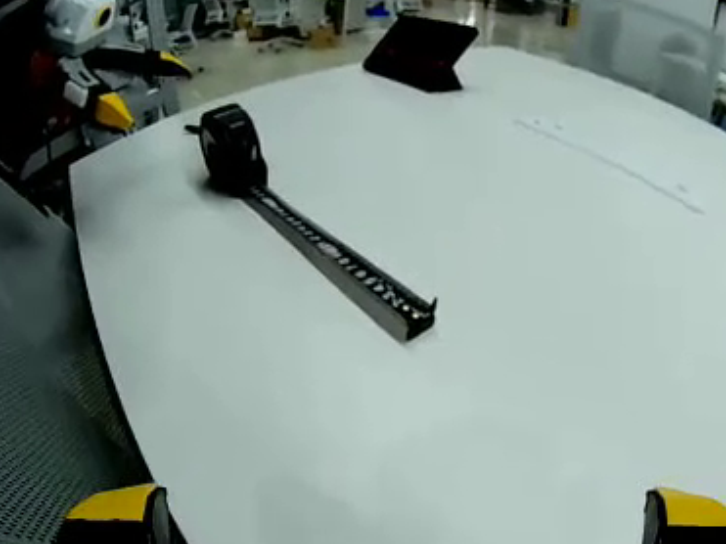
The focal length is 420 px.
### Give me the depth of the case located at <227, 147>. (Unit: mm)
378 millimetres.

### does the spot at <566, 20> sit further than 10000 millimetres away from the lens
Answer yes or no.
No.

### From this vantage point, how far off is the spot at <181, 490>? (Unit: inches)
7.3 inches.

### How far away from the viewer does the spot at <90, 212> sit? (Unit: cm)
41.0 centimetres.

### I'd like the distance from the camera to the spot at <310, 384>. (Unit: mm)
234 millimetres.

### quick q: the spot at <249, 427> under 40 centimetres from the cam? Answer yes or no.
Yes.

